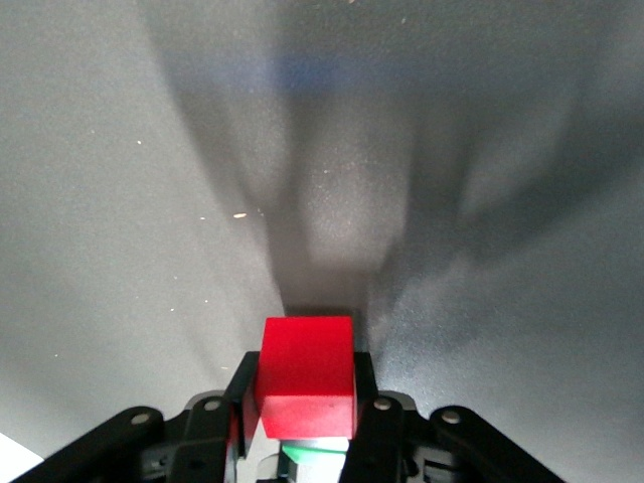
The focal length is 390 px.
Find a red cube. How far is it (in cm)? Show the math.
Pixel: (306, 371)
Opposite edges: (303, 316), (306, 438)
Span in the image = sqrt((306 - 303)^2 + (438 - 316)^2) = 122 px
Physical span ≈ 4.4 cm
Distance = focal length * physical span / span in the image = 390 * 4.4 / 122 = 14.1 cm
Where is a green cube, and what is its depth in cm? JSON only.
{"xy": [317, 456], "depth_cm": 16.4}
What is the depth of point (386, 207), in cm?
13.0
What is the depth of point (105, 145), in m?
0.13
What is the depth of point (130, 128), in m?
0.12
